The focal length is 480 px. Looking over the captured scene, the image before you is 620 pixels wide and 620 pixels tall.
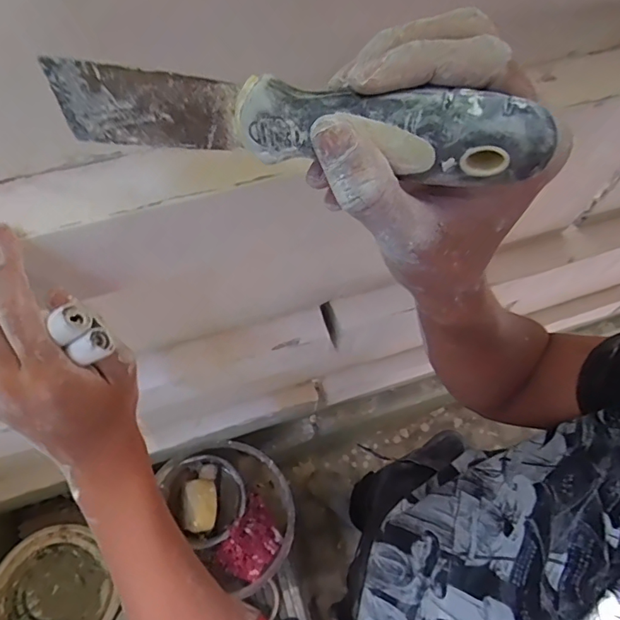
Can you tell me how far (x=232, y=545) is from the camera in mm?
795

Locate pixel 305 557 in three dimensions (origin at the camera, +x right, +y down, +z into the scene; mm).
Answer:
(-12, 694, 1346)

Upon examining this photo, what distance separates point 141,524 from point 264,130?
0.868 feet

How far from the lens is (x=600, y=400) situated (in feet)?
1.069

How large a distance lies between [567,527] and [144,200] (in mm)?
319

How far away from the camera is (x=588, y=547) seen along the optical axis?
271 millimetres

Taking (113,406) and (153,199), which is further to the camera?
(113,406)

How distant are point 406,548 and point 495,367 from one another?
223 millimetres

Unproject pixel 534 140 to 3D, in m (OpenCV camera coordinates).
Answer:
(0.070, -0.053, 0.150)

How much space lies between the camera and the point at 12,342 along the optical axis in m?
0.247

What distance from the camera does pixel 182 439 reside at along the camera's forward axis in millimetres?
757

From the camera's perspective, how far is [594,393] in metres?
0.332

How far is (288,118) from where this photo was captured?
170mm

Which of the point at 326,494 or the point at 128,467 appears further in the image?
the point at 326,494

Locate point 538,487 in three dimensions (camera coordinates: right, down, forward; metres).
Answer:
(0.165, 0.128, 0.346)

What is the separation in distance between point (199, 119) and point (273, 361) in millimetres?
382

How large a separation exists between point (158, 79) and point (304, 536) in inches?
55.37

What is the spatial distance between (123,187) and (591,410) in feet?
1.101

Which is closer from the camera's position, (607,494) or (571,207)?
(607,494)

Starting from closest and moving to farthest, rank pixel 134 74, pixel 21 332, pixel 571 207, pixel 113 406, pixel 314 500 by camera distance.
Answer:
pixel 134 74, pixel 21 332, pixel 113 406, pixel 571 207, pixel 314 500

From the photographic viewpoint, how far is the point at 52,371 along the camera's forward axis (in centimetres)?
25.8

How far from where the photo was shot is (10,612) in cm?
68.4

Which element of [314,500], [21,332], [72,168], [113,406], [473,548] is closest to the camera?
[21,332]
